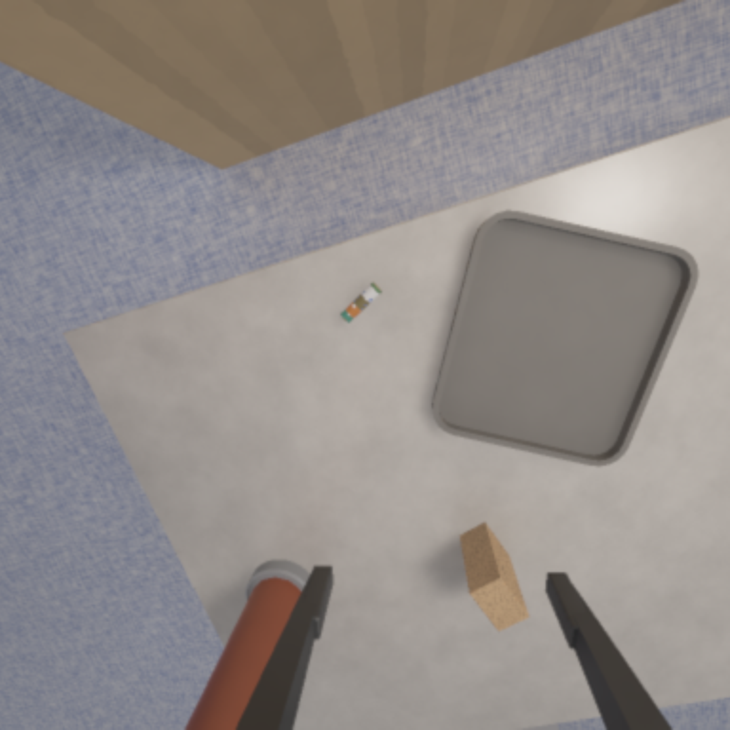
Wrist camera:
sideways offset the tray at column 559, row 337 vs gripper
No need to be exact. Answer in a sentence.
The off-center distance of the tray from the gripper centerline is 0.15 m right.
Sideways, where's the battery compared to the fingertips? No need to be exact. Answer in a sentence.
The left/right displacement of the battery relative to the tool tip is 0.06 m left.
Can you tell which is nearer the fingertips, the box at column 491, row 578 or the point at column 677, row 324? Answer in a sentence.
For the box versus the point at column 677, row 324, the item nearer the tool tip is the box.
In this wrist-cam shot, is the point at column 504, row 248 on the left or the right side of the fingers? Answer in a sentence.
The point at column 504, row 248 is positioned to the gripper's right.
Lining up with the point at column 643, row 346 — what's the left/right and up/down move for the gripper? No need to be exact. Answer in a sentence.
Aligning the claw with the point at column 643, row 346 in the gripper frame takes 0.24 m right and 0.02 m up.
